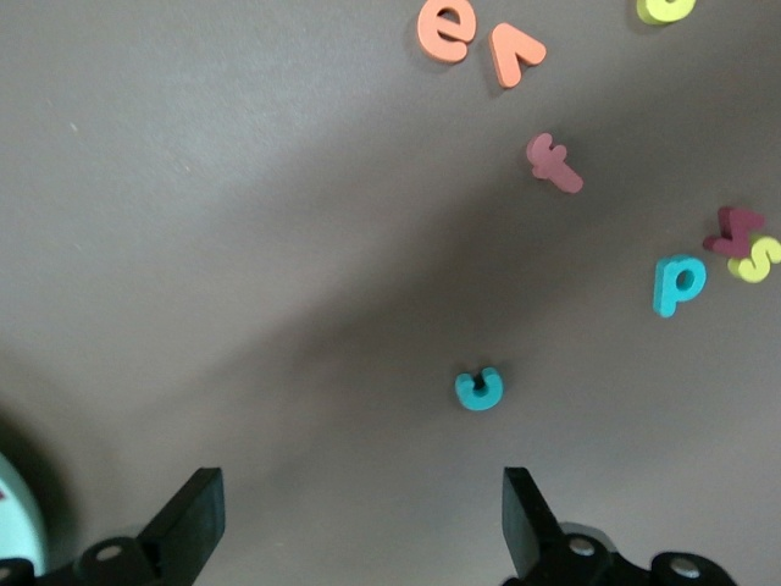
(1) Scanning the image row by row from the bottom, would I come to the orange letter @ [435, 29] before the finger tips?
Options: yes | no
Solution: no
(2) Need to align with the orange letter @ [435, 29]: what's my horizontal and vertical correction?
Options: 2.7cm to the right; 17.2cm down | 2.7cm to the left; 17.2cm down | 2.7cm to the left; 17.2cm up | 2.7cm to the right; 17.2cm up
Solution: 2.7cm to the right; 17.2cm up
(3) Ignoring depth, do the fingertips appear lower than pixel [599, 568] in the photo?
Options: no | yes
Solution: no
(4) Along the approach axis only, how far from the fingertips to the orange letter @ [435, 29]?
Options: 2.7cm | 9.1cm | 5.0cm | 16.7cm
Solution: 5.0cm
